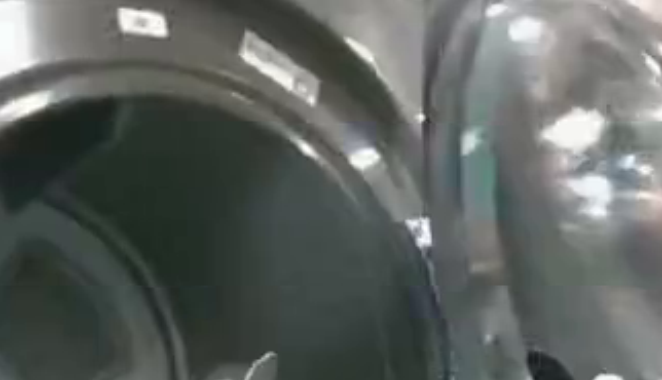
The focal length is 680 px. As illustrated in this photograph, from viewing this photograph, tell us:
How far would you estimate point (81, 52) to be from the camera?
1.382ft

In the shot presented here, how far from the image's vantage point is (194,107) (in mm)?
493

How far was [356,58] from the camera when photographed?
563mm

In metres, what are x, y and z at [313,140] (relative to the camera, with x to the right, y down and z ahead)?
(-0.013, -0.040, 0.551)

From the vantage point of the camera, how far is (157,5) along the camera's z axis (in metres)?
0.46

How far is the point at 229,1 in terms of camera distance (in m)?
0.50

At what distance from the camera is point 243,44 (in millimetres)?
508

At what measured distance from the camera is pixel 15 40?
0.39 m

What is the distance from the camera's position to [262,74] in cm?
51.9

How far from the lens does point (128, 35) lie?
447 millimetres

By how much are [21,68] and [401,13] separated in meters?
0.36

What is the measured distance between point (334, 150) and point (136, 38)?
0.18m

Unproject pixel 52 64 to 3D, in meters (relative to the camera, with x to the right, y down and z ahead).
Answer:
(-0.162, -0.073, 0.407)

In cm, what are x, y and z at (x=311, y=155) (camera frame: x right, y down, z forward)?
(-1.5, -2.8, 55.1)
